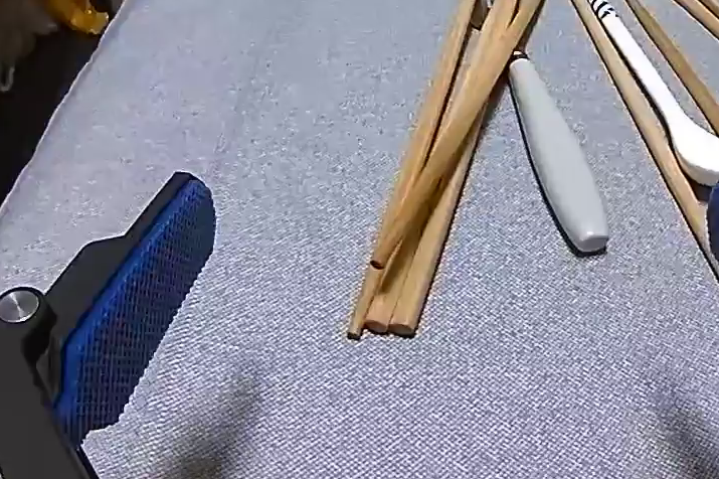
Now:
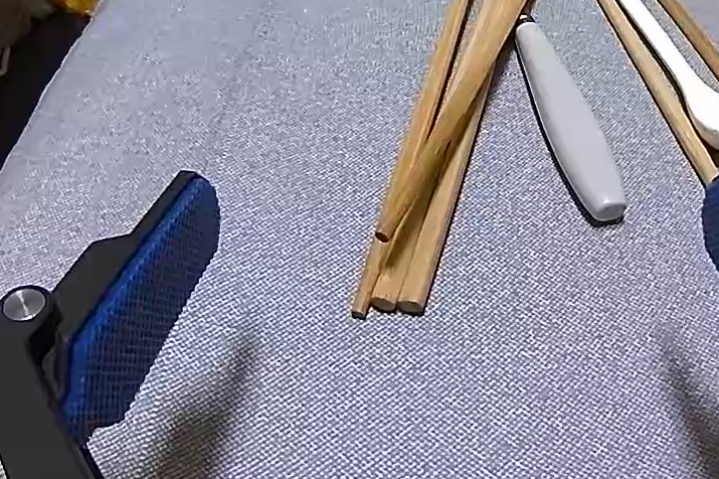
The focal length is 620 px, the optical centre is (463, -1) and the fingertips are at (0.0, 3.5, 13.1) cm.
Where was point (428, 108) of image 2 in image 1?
[424, 140]
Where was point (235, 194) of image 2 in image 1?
[239, 221]
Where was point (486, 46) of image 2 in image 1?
[481, 81]
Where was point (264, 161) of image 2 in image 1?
[267, 190]
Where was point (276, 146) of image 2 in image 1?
[277, 175]
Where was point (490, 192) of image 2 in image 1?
[479, 223]
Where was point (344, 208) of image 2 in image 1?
[341, 235]
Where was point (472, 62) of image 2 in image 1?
[467, 96]
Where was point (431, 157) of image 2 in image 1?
[426, 187]
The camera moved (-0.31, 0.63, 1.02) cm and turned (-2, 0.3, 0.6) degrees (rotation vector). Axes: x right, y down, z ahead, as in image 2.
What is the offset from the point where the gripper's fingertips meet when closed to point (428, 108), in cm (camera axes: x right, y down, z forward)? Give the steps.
In image 1: (424, 140)
Lens distortion: too large to triangulate
Depth ≈ 20.4 cm
Right of the camera = (x - centre x) × depth / focal length = (428 - 463) × 20.4 / 620 = -1.2 cm
Down from the camera = (y - centre y) × depth / focal length = (108 - (-1)) × 20.4 / 620 = 3.6 cm
From the fingertips = (right, down, depth) - fingertips = (-1.2, 3.6, 20.4) - (0.0, 3.5, 13.1) = (-1.2, 0.1, 7.3) cm
Would closing now pinch that exact spot? no
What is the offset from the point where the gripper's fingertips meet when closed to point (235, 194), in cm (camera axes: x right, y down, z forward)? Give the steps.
In image 1: (239, 221)
Lens distortion: too large to triangulate
Depth ≈ 16.9 cm
Right of the camera ≈ -6.8 cm
Down from the camera ≈ 5.8 cm
From the fingertips = (right, down, depth) - fingertips = (-6.8, 5.8, 16.9) - (0.0, 3.5, 13.1) = (-6.8, 2.3, 3.8) cm
Would closing now pinch that exact spot? no
